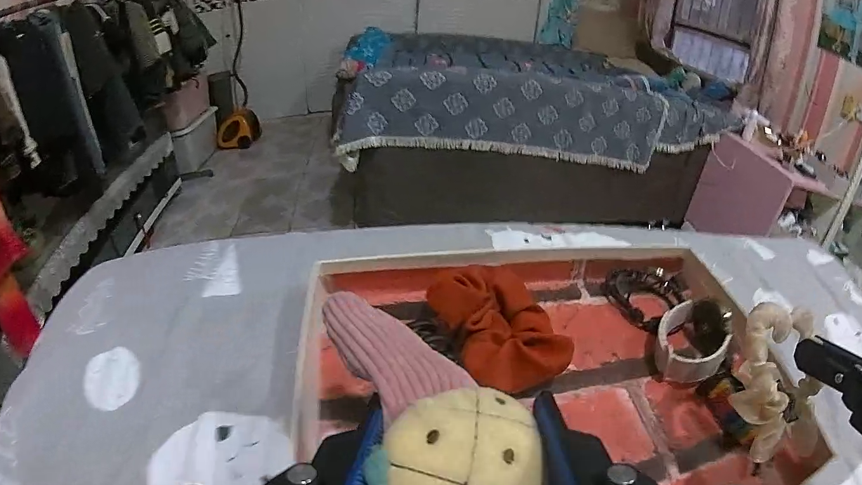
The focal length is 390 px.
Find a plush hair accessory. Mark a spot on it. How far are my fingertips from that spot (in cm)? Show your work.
Where the fingertips would meet: at (458, 399), depth ≈ 13.1 cm
Plush hair accessory: at (513, 350), depth ≈ 22.5 cm
Ahead = object depth − fingertip depth = 22.5 − 13.1 = 9.4 cm
Right of the fingertips ≈ 3.2 cm
Down from the fingertips ≈ -0.4 cm
Straight-line distance = √(ahead² + right² + down²) = √(9.4² + 3.2² + (-0.4)²) = 9.9 cm
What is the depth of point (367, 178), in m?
1.393
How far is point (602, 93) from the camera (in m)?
1.303
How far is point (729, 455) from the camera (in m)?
0.202
